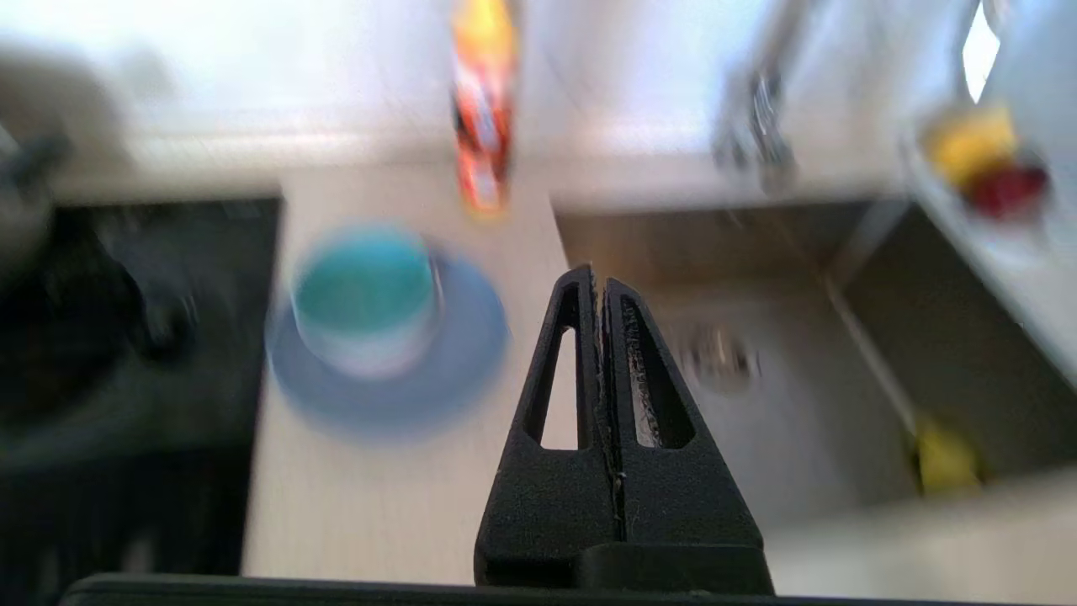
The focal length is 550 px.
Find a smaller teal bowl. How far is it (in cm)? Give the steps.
Location: (368, 291)
Edge pixels: (366, 228), (366, 377)
Size in the image = 377 - 228 = 149 px
Actual size ≈ 13.0 cm
Depth = focal length × actual size / size in the image = 550 × 13.0 / 149 = 48.0 cm
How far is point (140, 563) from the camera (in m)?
0.37
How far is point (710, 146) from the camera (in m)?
0.72
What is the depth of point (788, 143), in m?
0.75
